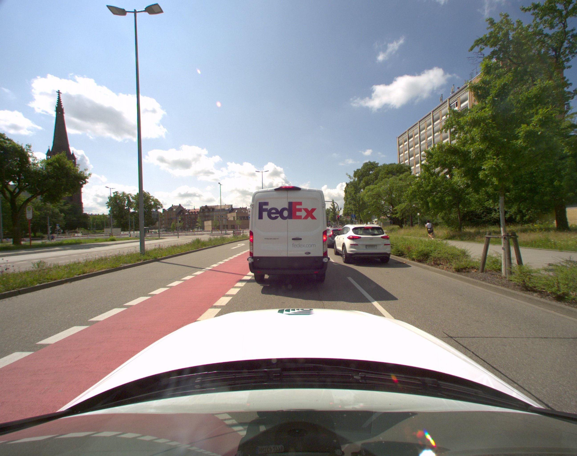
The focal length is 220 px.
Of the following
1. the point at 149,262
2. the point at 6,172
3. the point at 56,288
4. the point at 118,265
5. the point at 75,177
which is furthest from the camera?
the point at 75,177

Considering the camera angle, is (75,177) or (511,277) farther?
(75,177)

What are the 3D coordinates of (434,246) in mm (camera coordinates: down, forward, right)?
(768, 8686, 5706)

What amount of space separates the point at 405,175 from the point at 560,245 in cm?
2297

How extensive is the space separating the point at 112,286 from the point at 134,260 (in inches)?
148

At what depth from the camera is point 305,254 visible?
5.25 meters

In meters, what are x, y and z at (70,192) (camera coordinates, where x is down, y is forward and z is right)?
(-3.73, 23.74, -24.45)

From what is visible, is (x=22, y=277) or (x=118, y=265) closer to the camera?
(x=22, y=277)

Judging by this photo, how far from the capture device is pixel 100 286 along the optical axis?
5.71m

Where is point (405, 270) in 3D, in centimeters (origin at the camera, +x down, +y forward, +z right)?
(148, 736, 386)

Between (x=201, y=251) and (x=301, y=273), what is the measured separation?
35.7ft

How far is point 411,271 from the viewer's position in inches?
290

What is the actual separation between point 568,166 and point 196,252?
21282mm

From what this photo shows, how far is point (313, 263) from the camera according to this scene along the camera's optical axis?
17.0ft

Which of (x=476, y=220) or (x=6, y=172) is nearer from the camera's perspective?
(x=6, y=172)

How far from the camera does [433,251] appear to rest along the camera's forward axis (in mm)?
8508

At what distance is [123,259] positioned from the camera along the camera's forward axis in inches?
351

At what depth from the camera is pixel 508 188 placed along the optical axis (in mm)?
16163

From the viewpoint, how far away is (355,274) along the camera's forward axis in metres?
6.93

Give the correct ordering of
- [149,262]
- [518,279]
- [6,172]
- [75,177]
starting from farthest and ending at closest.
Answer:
[75,177] → [6,172] → [149,262] → [518,279]

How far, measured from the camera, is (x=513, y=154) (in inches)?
204

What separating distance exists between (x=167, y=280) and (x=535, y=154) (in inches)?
412

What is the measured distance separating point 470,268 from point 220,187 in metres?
53.2
